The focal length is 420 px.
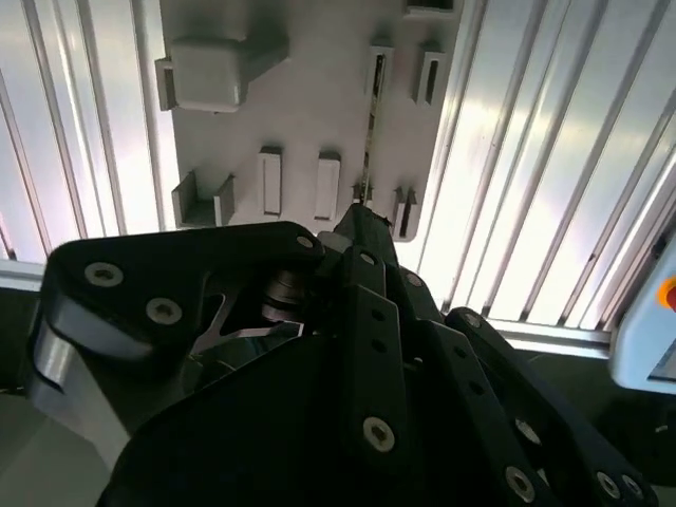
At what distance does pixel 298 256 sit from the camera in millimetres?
111

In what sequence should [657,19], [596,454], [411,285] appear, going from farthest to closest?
1. [657,19]
2. [411,285]
3. [596,454]

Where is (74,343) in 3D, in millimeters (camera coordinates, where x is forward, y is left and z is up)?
(73, 46, -16)

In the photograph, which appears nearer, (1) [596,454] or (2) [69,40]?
(1) [596,454]

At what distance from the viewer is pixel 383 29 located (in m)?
0.286

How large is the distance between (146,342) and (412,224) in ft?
0.953

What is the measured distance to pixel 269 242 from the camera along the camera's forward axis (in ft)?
0.358

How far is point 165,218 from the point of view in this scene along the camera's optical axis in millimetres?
383

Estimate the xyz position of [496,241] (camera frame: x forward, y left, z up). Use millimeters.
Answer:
(377, -145, 8)

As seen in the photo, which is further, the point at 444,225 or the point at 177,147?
the point at 444,225

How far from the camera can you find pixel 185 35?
0.967 feet

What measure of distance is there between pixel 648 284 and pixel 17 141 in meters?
0.552

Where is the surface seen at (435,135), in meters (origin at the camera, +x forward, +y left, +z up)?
(0.323, -0.077, 0.089)

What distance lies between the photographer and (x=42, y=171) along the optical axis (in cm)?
36.2

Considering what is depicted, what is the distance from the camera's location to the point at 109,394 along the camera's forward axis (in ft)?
0.228

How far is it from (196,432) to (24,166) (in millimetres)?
405

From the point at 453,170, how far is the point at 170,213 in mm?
252

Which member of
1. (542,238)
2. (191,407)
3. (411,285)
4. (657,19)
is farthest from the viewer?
(542,238)

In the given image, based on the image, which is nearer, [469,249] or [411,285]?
[411,285]

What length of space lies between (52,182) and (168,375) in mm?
377

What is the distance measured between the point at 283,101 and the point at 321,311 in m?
0.240

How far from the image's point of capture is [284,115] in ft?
1.047

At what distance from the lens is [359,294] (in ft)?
0.326
